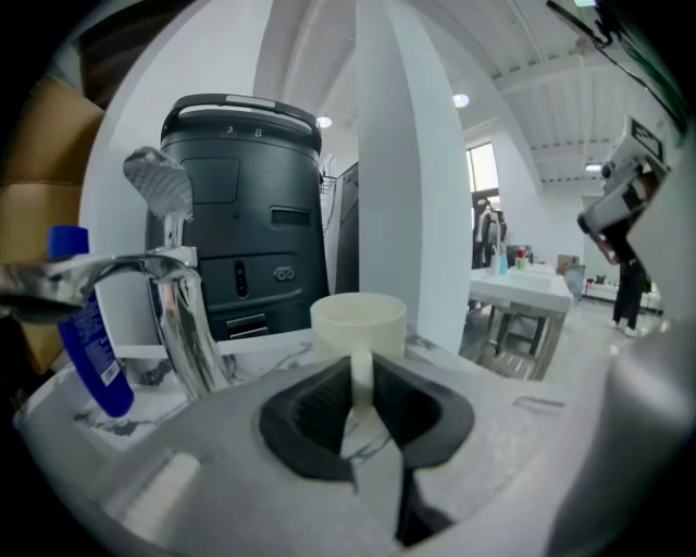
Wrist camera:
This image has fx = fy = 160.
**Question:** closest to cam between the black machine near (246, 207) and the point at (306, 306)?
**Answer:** the black machine near (246, 207)

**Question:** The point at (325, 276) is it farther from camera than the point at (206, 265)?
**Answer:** yep

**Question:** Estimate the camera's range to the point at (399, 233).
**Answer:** about 31 cm

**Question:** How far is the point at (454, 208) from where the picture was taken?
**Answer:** about 30 cm

